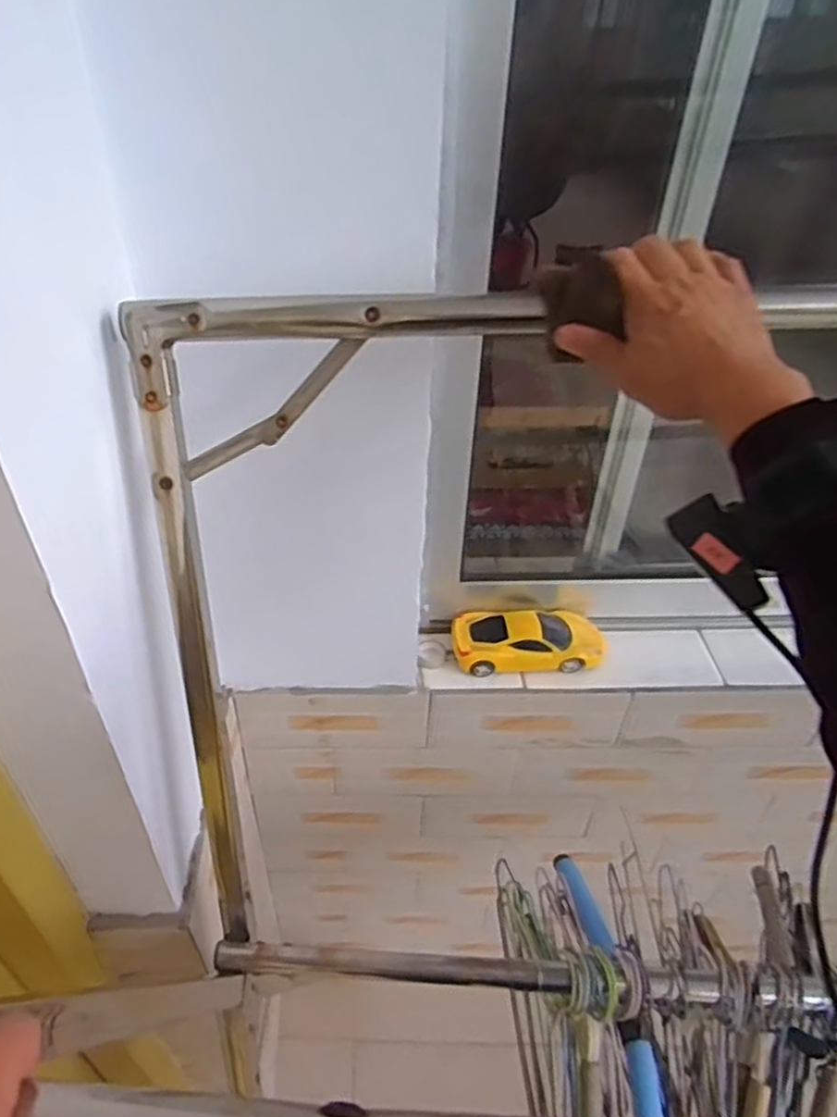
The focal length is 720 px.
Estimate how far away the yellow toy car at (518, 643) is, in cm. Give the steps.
Opposite edges: (452, 646), (603, 638)
Physical size: about 19.7 cm
Size in the image = sqrt((603 - 452)^2 + (646 - 638)^2) = 151 px
Depth = focal length * physical size / size in the image = 720 * 19.7 / 151 = 93.9 cm
